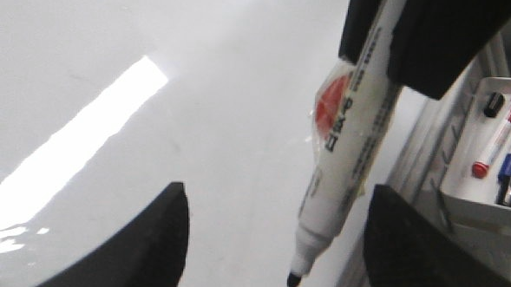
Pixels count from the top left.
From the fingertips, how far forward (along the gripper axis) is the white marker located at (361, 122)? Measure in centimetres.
1.8 cm
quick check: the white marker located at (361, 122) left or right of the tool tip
right
